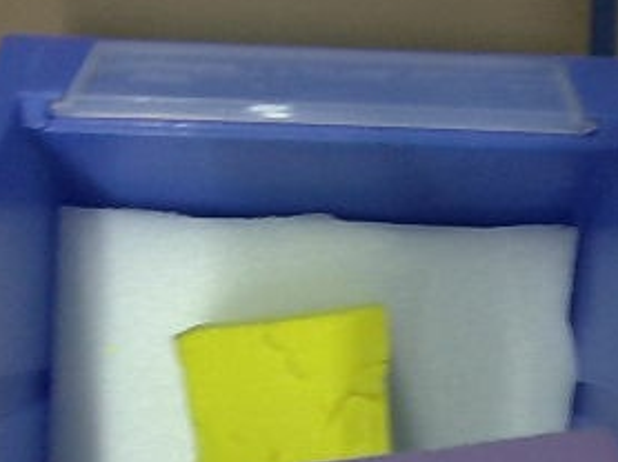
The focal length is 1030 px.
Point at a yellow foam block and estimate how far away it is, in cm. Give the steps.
Pixel: (290, 389)
Opposite edges: (196, 441), (390, 418)
Span in the image = √((390 - 196)² + (441 - 418)²) = 195 px
Actual span ≈ 6.0 cm
Depth = focal length × actual span / span in the image = 1030 × 6.0 / 195 = 31.7 cm
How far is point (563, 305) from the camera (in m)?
0.334
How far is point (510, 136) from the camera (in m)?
0.299
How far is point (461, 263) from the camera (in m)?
0.333
